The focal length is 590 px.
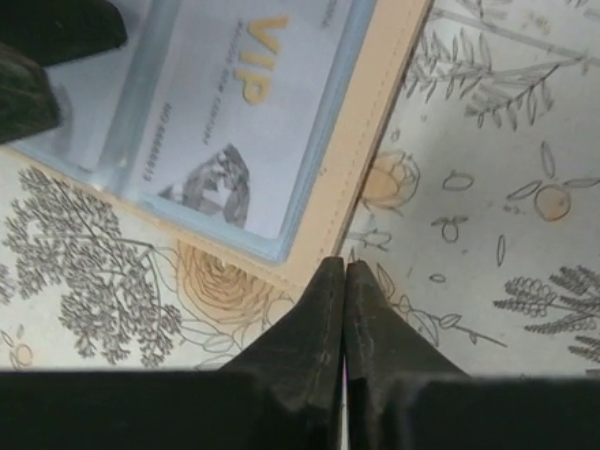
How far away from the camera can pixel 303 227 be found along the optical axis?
0.176 meters

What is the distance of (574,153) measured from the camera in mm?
150

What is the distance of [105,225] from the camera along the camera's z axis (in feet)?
0.682

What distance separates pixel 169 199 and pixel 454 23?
10.1cm

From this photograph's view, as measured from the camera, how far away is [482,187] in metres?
0.160

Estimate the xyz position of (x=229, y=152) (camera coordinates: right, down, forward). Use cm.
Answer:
(-2.1, -2.2, 17.9)

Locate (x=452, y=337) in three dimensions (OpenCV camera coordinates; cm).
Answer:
(4.3, 3.1, 16.4)

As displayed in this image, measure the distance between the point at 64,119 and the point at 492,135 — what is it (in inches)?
5.55

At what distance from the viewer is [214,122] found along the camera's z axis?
0.181 meters

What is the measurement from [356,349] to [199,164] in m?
0.109

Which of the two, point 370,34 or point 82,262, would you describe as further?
point 82,262

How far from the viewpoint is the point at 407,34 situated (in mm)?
160

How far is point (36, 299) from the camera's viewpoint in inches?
8.66

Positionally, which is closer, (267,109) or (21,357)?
(267,109)

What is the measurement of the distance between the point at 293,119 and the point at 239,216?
0.034 metres

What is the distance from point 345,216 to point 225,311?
0.166 ft

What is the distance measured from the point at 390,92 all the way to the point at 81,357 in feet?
0.460

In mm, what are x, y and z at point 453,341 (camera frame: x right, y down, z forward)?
(43, 33, 164)

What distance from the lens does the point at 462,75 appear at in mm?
161

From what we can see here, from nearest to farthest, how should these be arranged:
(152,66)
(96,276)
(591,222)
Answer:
(591,222) < (152,66) < (96,276)

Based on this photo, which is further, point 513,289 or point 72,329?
point 72,329

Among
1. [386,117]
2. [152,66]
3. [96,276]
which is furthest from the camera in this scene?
[96,276]

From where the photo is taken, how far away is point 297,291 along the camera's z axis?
0.594 ft
